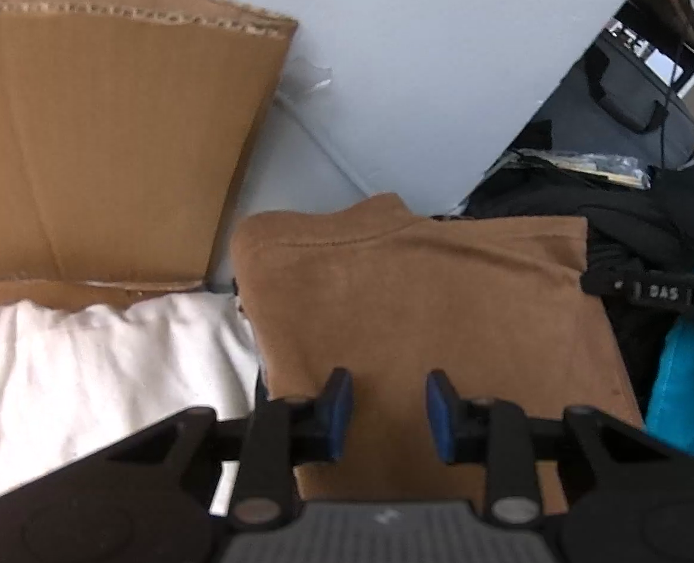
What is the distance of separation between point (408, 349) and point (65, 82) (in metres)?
0.20

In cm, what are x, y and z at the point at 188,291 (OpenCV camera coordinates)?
(-11.7, 0.7, 31.0)

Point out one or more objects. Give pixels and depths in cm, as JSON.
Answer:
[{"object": "white bedding", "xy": [63, 375], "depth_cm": 21.9}, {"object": "grey board", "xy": [450, 6], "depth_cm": 20.4}, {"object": "cardboard", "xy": [75, 125], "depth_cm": 16.1}, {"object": "brown garment", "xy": [421, 309], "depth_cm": 22.6}]

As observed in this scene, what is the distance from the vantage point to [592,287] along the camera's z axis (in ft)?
0.97

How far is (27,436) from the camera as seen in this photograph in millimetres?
193

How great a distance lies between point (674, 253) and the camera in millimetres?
319

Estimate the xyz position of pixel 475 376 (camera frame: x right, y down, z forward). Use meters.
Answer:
(0.065, 0.049, 0.216)

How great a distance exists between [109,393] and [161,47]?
0.616 ft

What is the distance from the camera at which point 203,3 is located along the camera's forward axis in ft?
0.51

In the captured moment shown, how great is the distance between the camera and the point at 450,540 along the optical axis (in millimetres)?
54

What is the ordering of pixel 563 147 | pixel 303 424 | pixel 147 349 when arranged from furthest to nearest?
pixel 563 147, pixel 147 349, pixel 303 424

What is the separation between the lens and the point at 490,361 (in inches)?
9.00

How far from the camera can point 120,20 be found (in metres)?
0.12

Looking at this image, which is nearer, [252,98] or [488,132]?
[252,98]

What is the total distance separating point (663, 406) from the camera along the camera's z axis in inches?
10.91

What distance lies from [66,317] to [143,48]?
7.03 inches

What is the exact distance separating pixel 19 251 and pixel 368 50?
0.25m

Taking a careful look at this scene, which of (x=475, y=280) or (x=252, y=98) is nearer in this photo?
(x=252, y=98)
